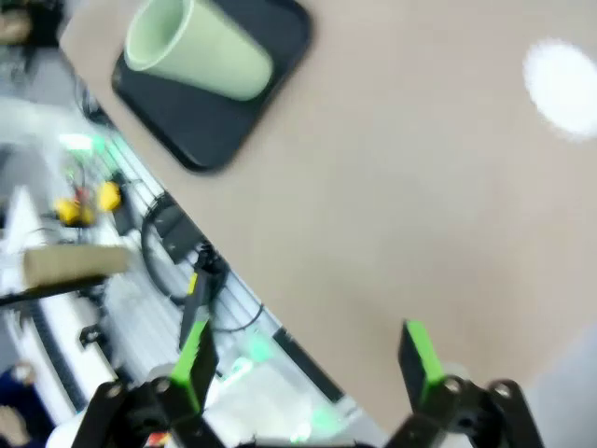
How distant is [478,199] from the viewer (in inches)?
11.60

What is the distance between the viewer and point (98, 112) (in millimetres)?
701

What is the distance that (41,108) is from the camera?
60.3 cm

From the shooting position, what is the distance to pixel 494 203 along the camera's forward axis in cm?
28.8

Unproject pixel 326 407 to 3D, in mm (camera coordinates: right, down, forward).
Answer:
(43, 293, 515)

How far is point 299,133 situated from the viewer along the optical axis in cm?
36.5

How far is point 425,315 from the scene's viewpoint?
321 mm

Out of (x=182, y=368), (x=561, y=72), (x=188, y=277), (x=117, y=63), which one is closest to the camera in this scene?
(x=182, y=368)

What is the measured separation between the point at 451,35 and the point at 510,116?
10.6 centimetres

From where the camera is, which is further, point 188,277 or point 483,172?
point 188,277

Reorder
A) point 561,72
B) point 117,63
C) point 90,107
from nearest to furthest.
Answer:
point 561,72
point 117,63
point 90,107

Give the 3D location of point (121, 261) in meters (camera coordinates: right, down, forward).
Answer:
(-0.401, 0.065, 0.685)

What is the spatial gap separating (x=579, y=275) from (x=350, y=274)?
9.75 inches

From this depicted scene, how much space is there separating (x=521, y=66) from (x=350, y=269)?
285mm

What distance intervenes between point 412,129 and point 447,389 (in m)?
0.282

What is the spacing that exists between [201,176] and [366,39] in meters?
0.265

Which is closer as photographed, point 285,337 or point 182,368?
point 182,368

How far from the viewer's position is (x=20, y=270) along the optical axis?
0.506m

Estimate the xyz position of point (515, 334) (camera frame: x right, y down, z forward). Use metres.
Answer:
(0.218, 0.103, 0.283)

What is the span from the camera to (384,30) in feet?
1.040

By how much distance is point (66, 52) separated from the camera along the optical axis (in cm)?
59.7

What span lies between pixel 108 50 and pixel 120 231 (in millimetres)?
397

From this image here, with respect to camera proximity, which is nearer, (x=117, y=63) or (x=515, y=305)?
(x=515, y=305)
